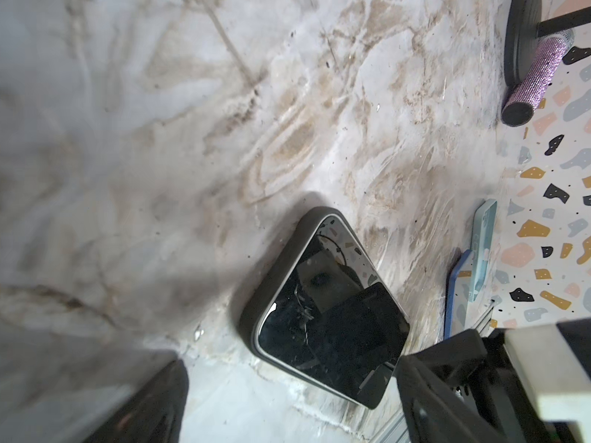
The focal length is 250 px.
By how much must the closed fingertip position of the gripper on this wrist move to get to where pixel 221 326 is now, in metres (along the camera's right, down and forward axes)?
(-0.029, -0.013, 0.012)

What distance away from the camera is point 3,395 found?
62 millimetres

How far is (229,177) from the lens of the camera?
0.320 feet

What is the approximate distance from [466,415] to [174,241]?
0.324ft

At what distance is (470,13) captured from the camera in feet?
0.786

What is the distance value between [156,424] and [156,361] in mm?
20

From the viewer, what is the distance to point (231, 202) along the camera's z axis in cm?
10.0

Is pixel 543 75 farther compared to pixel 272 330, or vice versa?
pixel 543 75

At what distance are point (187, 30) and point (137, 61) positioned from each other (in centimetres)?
1.9

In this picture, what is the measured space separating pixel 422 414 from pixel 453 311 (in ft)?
1.028

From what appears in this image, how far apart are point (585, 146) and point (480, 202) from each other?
38.9 cm

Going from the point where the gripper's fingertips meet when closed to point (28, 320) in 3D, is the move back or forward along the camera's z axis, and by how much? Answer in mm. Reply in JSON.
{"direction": "back", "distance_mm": 28}

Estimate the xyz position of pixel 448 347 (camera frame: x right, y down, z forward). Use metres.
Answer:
(0.121, 0.093, 0.195)

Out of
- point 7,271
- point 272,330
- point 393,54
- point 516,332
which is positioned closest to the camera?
point 7,271

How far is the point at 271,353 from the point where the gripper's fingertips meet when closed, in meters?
0.018

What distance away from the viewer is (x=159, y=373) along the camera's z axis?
88 millimetres

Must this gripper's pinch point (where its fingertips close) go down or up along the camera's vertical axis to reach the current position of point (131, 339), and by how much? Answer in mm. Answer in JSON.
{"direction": "up", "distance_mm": 18}

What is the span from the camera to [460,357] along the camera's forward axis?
0.611 ft

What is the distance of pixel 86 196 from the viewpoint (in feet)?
0.227

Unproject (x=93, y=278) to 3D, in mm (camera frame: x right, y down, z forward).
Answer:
(-60, 16, 72)

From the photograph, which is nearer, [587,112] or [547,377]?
[547,377]

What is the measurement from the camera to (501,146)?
1.357 ft

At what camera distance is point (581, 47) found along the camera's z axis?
1.776 feet

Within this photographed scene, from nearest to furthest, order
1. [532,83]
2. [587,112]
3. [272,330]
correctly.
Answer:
[272,330]
[532,83]
[587,112]

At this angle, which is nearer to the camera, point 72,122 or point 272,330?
point 72,122

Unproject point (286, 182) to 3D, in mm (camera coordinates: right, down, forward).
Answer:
(-4, -17, 117)

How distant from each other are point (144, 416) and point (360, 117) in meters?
0.157
